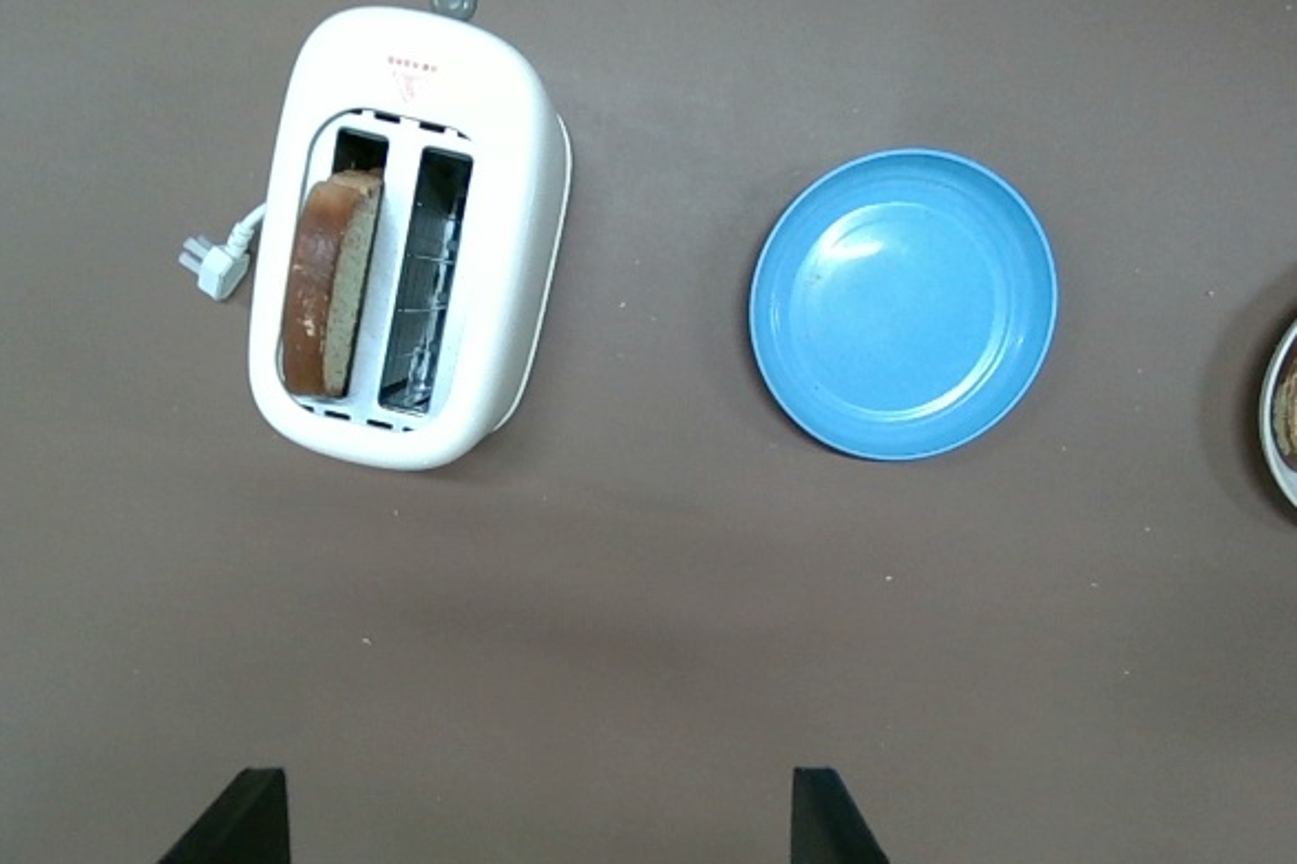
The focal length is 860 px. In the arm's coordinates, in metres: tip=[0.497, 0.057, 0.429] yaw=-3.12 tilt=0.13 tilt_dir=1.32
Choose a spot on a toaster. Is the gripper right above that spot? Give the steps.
Toaster: at (416, 98)
Where the gripper would land: (604, 416)
Gap right in the picture ≈ -0.079 m
Gap up in the picture ≈ 0.179 m
Picture right, in the arm's axes = (cos(yaw), sin(yaw)) = (cos(-3.12), sin(-3.12)) = (-1.000, -0.022)
Picture up, in the arm's axes = (-sin(yaw), cos(yaw)) = (0.022, -1.000)
Move = gap right · picture right + gap up · picture up = -0.079 · (-1.000, -0.022) + 0.179 · (0.022, -1.000) = (0.083, -0.177) m
Target = tip + move = (0.497, 0.057) + (0.083, -0.177) = (0.580, -0.120) m
Length of the move = √(0.083² + (-0.177)²) = 0.195 m
Lined up (within 0.02 m)? 0.195 ≥ 0.02, so no
